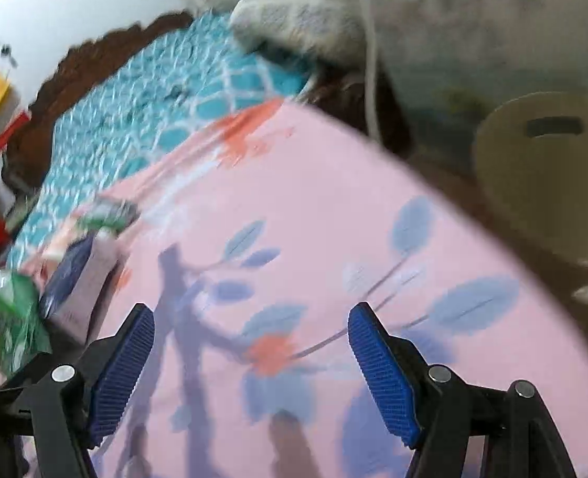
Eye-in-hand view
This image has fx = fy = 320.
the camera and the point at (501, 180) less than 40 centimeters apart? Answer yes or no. yes
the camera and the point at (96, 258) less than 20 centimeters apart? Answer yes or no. no
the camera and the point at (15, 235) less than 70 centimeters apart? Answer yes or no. no
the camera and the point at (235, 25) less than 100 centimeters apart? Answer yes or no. yes
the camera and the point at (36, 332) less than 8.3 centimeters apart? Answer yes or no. no
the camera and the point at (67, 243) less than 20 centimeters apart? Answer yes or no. no
